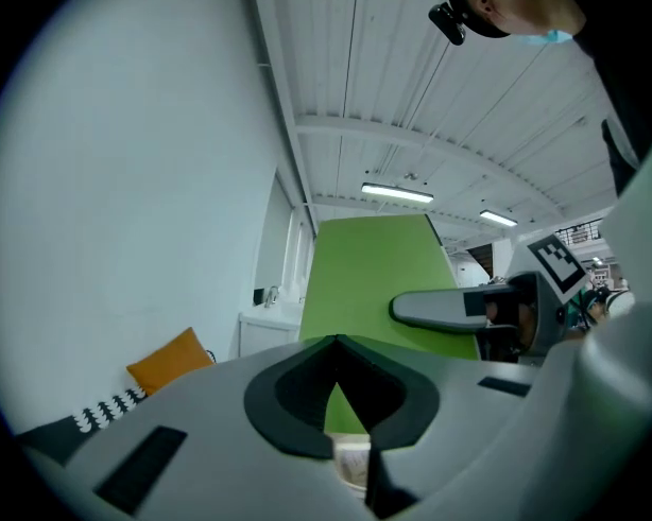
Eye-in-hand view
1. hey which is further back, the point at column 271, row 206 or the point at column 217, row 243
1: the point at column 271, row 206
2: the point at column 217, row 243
1
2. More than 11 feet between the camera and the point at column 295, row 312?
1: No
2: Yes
1
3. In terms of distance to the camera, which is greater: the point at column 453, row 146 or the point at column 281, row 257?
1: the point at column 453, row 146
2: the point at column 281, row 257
2
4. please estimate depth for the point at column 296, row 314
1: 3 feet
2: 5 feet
2
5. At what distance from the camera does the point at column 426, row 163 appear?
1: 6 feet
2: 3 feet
1
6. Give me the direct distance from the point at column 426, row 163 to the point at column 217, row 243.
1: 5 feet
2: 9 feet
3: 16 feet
2
